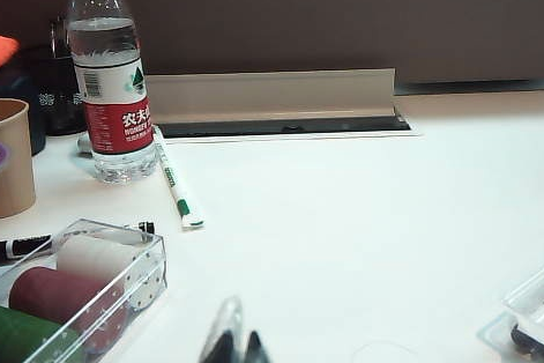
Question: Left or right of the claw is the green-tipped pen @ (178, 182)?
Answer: left

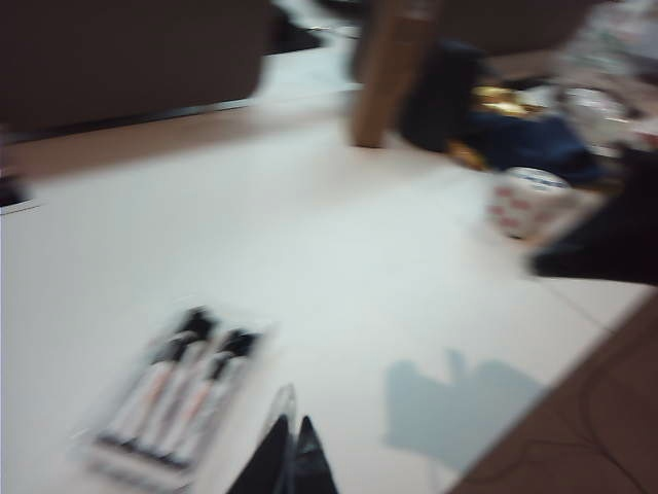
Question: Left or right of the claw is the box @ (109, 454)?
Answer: left

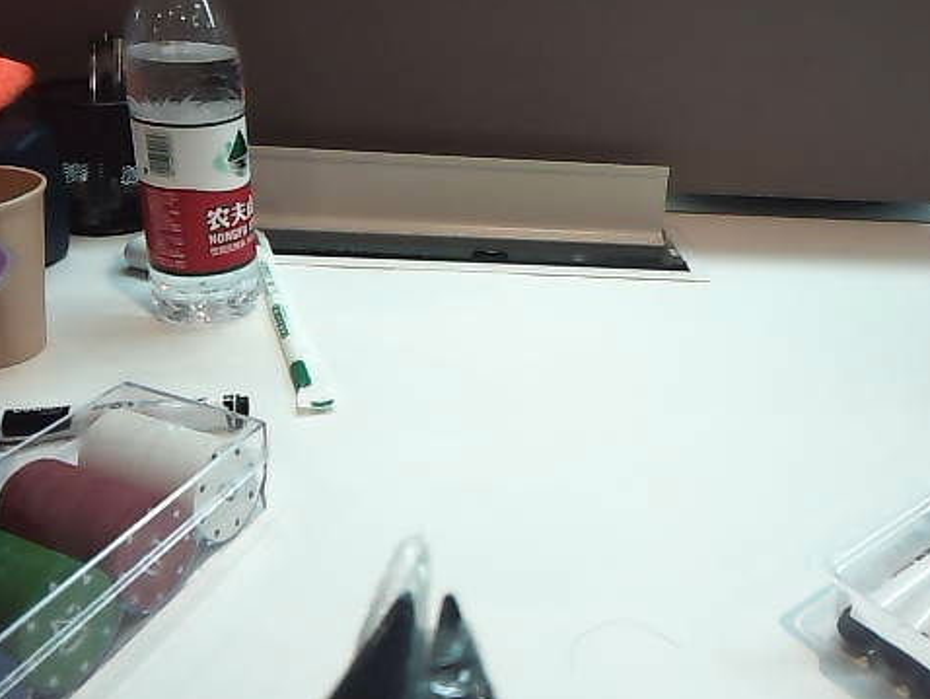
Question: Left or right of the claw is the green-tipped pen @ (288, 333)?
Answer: left

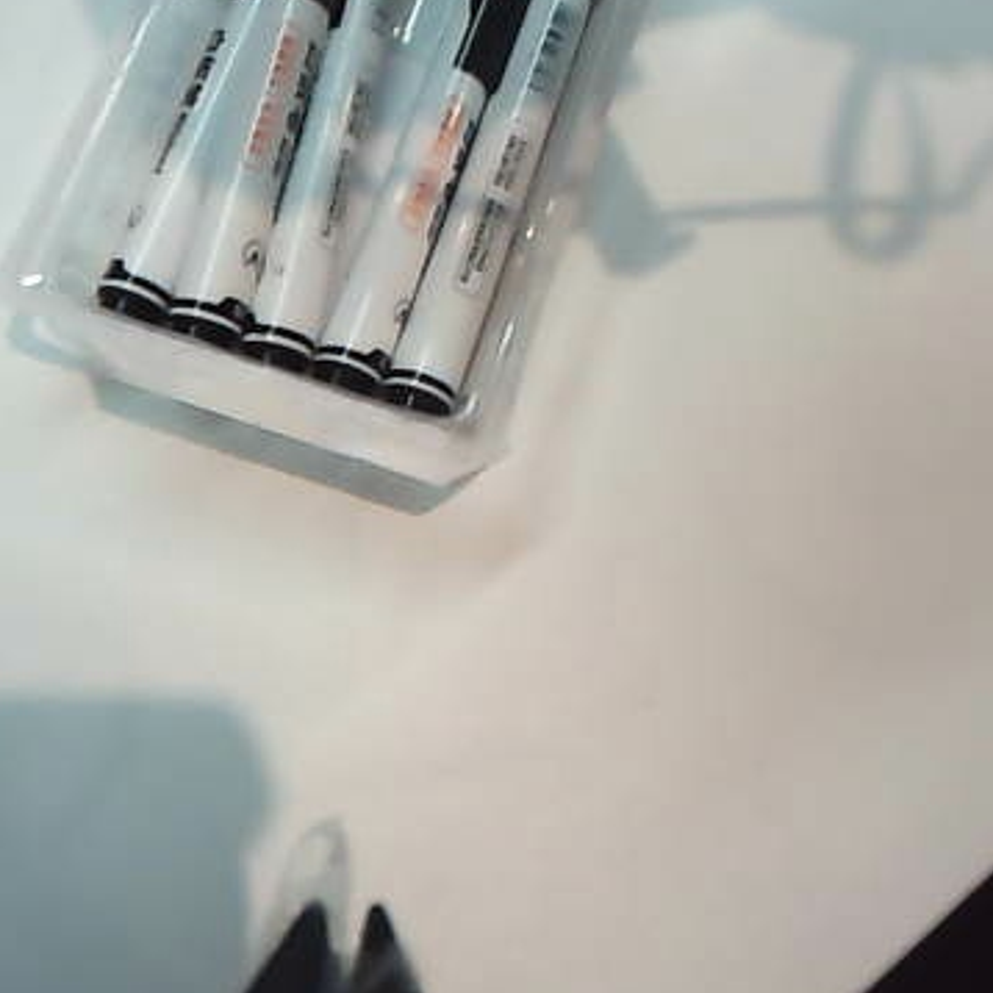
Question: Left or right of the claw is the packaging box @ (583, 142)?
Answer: right

